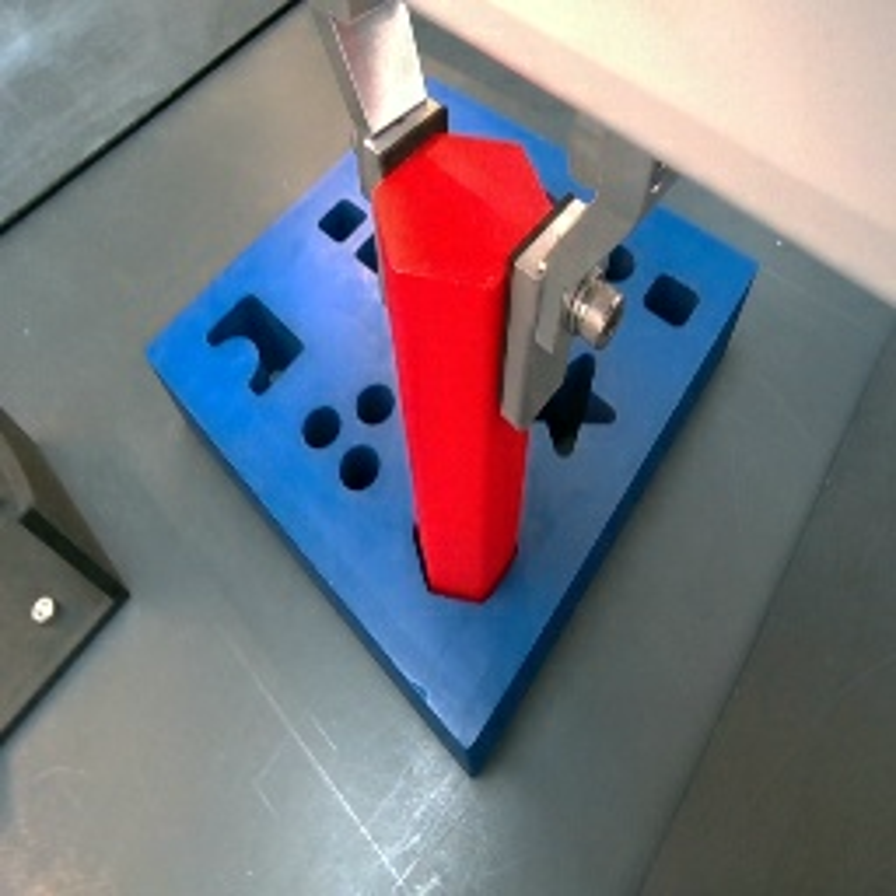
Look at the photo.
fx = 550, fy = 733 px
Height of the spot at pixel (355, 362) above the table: 4.9 centimetres
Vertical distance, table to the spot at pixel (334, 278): 4.8 centimetres
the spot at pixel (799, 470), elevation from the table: 0.0 centimetres
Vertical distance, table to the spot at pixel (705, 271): 5.0 centimetres
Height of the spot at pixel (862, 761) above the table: 2.1 centimetres
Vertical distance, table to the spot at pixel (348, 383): 4.9 centimetres
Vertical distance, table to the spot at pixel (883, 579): 2.5 centimetres
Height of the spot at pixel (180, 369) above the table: 4.8 centimetres
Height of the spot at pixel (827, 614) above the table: 2.1 centimetres
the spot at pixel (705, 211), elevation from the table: 0.0 centimetres
